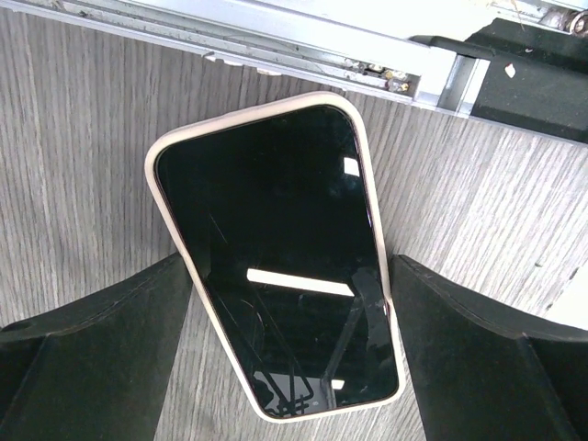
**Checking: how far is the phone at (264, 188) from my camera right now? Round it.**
13 cm

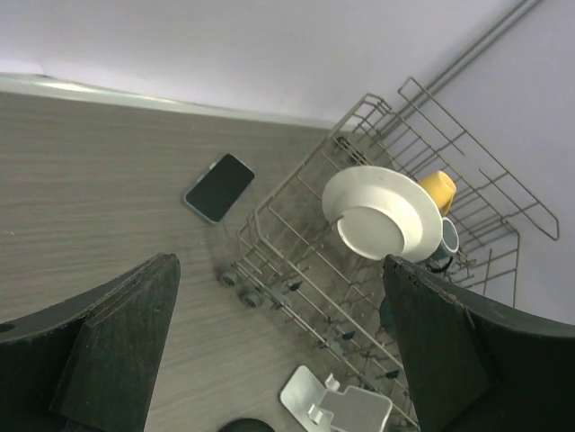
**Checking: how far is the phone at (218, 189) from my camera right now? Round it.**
61 cm

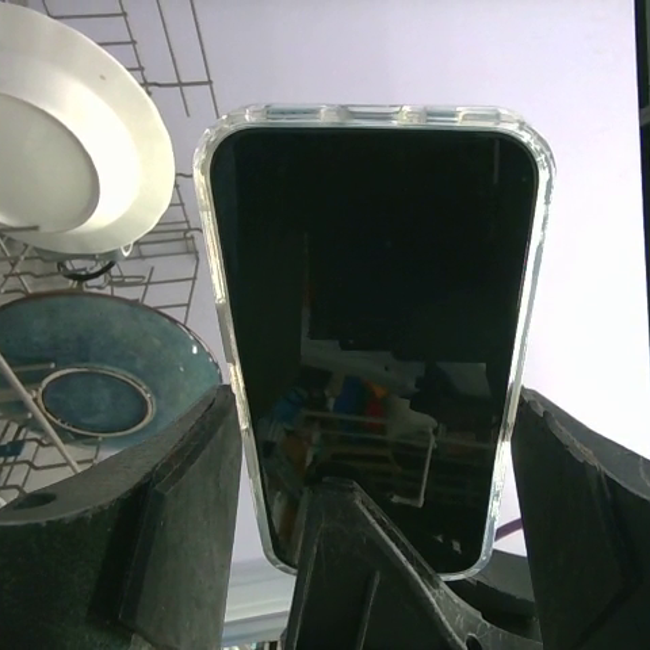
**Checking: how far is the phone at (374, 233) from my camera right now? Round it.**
13 cm

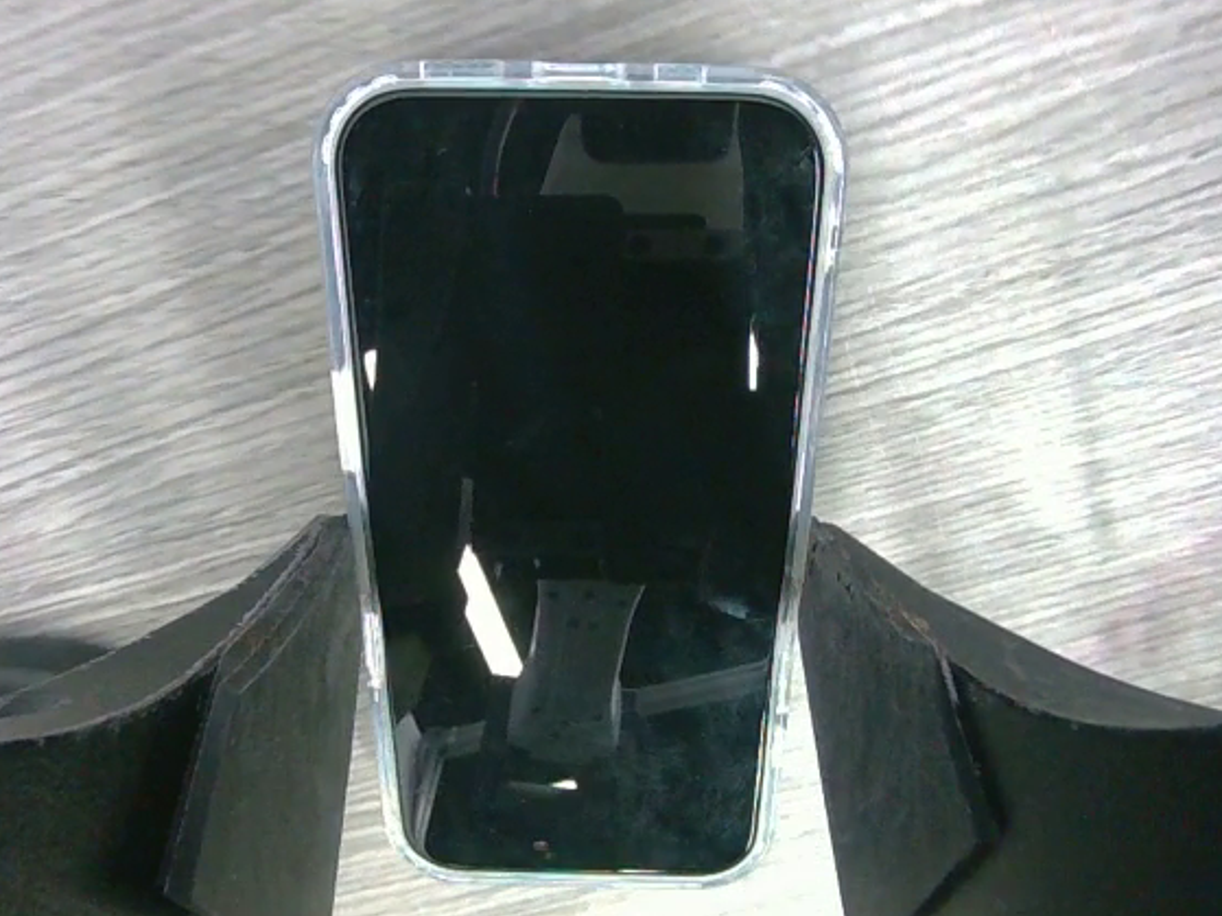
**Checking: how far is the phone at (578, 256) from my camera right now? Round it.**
13 cm

